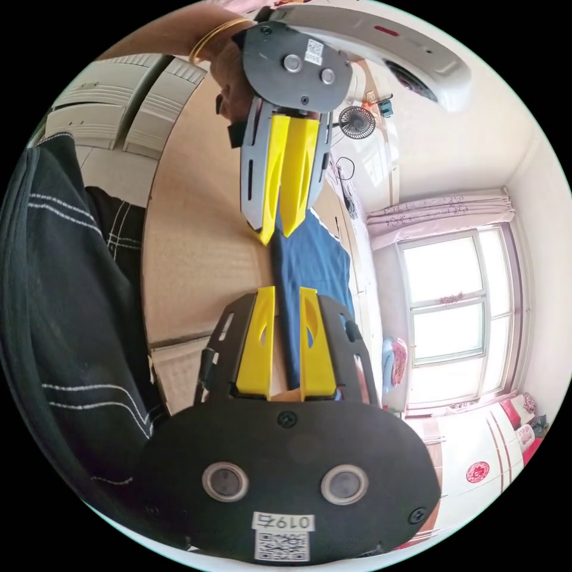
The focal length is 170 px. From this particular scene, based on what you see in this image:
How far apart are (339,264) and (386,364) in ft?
11.71

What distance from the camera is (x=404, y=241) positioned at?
4118 mm

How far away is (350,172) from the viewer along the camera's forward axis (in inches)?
93.49

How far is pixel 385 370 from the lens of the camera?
3196 mm

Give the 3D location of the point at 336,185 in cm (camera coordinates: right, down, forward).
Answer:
(49.4, -108.4, 148.0)

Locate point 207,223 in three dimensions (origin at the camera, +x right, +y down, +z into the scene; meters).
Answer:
(-0.152, -0.128, 0.283)

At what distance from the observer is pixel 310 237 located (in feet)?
1.89

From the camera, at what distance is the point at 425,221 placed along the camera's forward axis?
3357 millimetres

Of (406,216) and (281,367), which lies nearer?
(281,367)

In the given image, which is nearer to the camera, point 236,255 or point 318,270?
point 236,255

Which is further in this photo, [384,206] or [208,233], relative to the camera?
[384,206]

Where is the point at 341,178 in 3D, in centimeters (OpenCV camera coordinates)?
(69.0, -146.5, 184.0)

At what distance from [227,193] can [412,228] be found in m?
4.92

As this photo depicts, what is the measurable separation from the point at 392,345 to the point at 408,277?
6.763 ft

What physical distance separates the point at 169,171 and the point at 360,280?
5.060 ft

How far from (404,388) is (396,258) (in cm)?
371.0

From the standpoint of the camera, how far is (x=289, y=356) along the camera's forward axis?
0.41 meters

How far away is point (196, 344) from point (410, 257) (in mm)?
5422

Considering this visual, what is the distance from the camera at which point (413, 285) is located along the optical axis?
4020mm

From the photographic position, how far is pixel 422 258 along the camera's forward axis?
3.87 meters

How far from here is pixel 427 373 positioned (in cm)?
354.6

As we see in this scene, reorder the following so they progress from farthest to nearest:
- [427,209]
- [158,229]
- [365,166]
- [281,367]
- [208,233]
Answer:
[427,209] > [365,166] > [281,367] > [208,233] > [158,229]

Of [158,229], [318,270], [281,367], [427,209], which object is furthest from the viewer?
[427,209]
